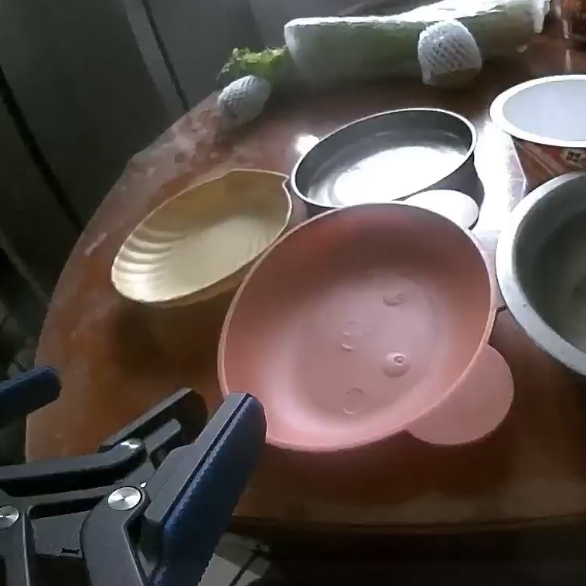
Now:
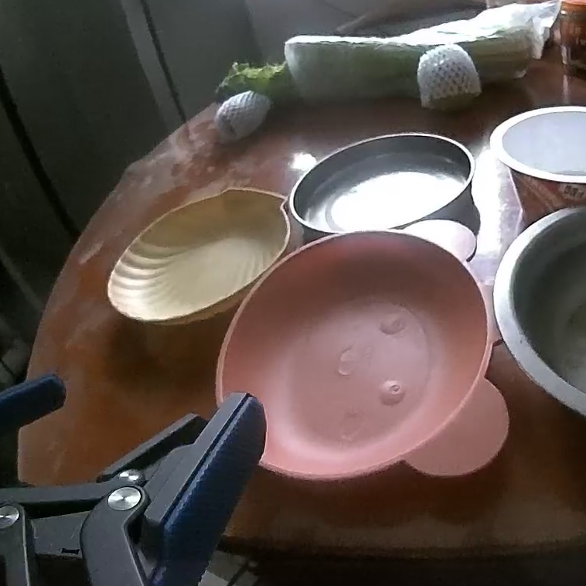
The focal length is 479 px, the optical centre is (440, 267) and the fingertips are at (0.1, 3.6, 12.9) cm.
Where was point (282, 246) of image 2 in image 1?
[284, 222]
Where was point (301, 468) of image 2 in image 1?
[305, 442]
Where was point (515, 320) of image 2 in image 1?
[518, 286]
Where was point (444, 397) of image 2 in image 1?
[448, 368]
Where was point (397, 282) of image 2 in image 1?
[400, 254]
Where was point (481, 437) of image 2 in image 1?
[485, 405]
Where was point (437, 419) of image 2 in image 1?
[441, 389]
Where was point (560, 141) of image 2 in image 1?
[562, 110]
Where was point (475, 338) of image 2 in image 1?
[478, 306]
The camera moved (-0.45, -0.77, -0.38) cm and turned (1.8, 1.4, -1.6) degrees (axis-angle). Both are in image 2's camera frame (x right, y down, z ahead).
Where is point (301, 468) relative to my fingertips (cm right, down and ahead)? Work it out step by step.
Match in image 1: (305, 442)
Lens distortion: too large to triangulate
Depth ≈ 17.0 cm
Right of the camera ≈ -5.4 cm
Down from the camera ≈ 7.9 cm
Offset = (right, down, depth) − fingertips = (-5.4, 7.9, 17.0) − (0.1, 3.6, 12.9) = (-5.5, 4.3, 4.1) cm
Between the fingers? no
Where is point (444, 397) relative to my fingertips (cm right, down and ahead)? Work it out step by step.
Match in image 1: (448, 368)
Lens distortion: too large to triangulate
Depth ≈ 20.6 cm
Right of the camera ≈ 0.1 cm
Down from the camera ≈ 5.8 cm
Offset = (right, down, depth) − fingertips = (0.1, 5.8, 20.6) − (0.1, 3.6, 12.9) = (0.0, 2.2, 7.7) cm
Between the fingers? no
